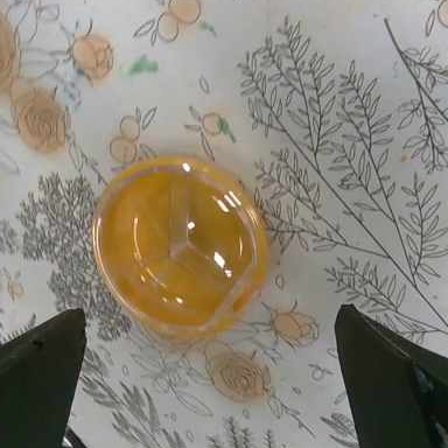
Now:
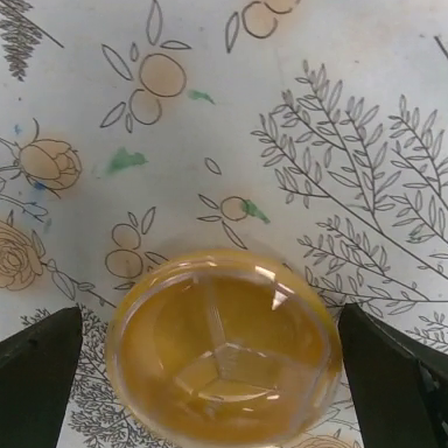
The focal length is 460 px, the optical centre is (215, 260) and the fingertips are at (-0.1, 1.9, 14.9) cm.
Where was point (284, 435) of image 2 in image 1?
[203, 328]
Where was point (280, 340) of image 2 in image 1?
[222, 246]
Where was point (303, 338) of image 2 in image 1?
[240, 249]
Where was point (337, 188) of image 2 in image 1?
[292, 125]
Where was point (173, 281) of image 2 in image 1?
[154, 174]
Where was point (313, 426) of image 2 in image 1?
[232, 336]
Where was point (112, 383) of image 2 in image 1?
[91, 252]
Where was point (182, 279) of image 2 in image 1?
[161, 174]
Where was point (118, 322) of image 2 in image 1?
[105, 198]
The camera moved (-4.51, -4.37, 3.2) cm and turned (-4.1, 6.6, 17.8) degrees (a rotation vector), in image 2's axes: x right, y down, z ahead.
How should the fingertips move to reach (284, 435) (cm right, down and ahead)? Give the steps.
In image 1: (203, 328)
Lens distortion: small
Corrected for the turn = (203, 328) rotated by (4.1, -6.6, -17.8) degrees = (167, 304)
Disparity in y = 304 - 435 = -131 px
Pixels from centre = 304 - 260 = 44 px
Depth = (focal length × move down - pixels from centre × move ahead) / disparity = (460 × (-4.37) - 44 × 3.2) / (-131) = (-2010.2 - 140.8) / (-131) = -2151 / (-131) = 16.4 cm
Right of the camera = (x - centre x) × depth / focal length = (284 - 215) × 16.4 / 460 = 2.5 cm
Down from the camera = (y - centre y) × depth / focal length = (435 - 260) × 16.4 / 460 = 6.2 cm
Offset = (right, down, depth) - fingertips = (2.5, 6.2, 16.4) - (-0.1, 1.9, 14.9) = (2.6, 4.3, 1.5) cm
If I closed now, would that point be between the fingertips? no
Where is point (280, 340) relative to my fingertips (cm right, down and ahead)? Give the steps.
In image 1: (222, 246)
Lens distortion: small
Corrected for the turn = (222, 246) rotated by (4.1, -6.6, -17.8) degrees = (160, 220)
Disparity in x = 160 - 280 = -120 px
Pixels from centre = 160 - 215 = -55 px
Depth = (focal length × move right - pixels from centre × move ahead) / disparity = (460 × (-4.51) - (-55) × 3.2) / (-120) = (-2074.6 - (-176)) / (-120) = -1898.6 / (-120) = 15.8 cm
Right of the camera = (x - centre x) × depth / focal length = (280 - 215) × 15.8 / 460 = 2.2 cm
Down from the camera = (y - centre y) × depth / focal length = (340 - 260) × 15.8 / 460 = 2.7 cm
Offset = (right, down, depth) - fingertips = (2.2, 2.7, 15.8) - (-0.1, 1.9, 14.9) = (2.3, 0.8, 0.9) cm
If I closed now, would that point be between the fingertips? maybe
